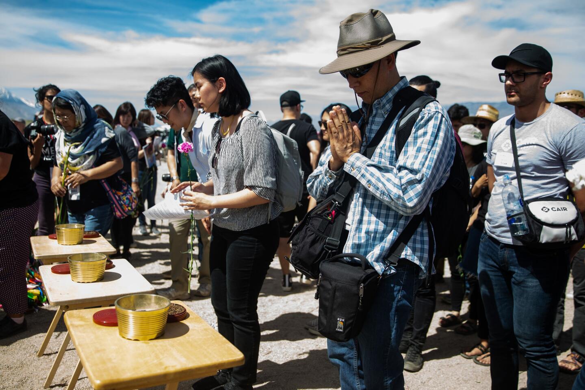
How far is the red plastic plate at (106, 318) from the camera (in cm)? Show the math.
Edges: (92, 317), (117, 317)
Real span ≈ 9.6 cm
Span in the image = 117 - 92 = 25 px
Focal length ≈ 470 px
Distance from the camera = focal length × real span / span in the image = 470 × 9.6 / 25 = 180.5 cm
